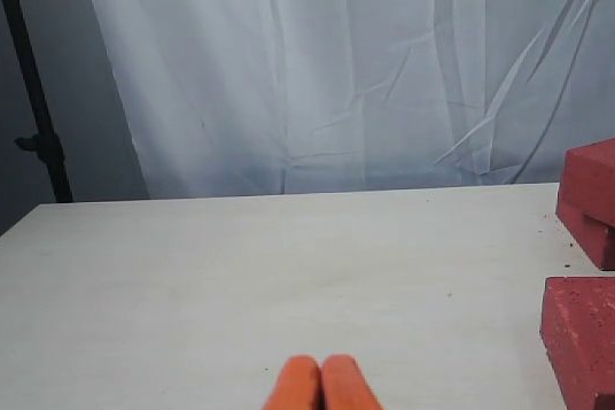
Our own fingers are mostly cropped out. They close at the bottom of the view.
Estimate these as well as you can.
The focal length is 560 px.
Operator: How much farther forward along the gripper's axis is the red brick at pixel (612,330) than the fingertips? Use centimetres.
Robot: Around 20.5 centimetres
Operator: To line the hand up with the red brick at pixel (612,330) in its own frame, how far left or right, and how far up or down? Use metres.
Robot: Right by 0.179 metres, down by 0.095 metres
